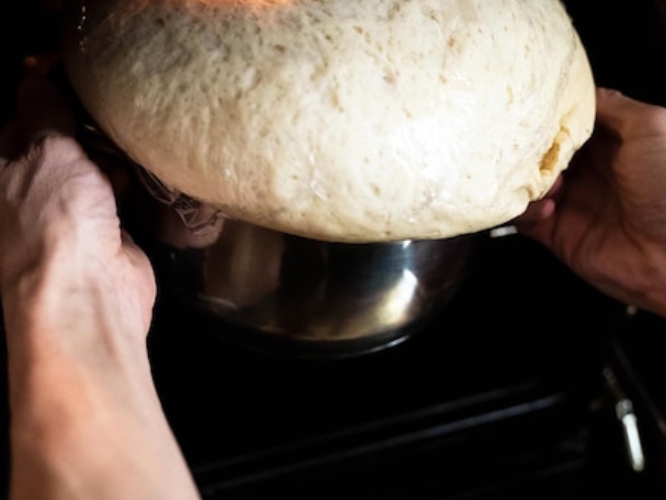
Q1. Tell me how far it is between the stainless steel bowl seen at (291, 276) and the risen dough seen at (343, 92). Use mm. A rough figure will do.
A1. 135

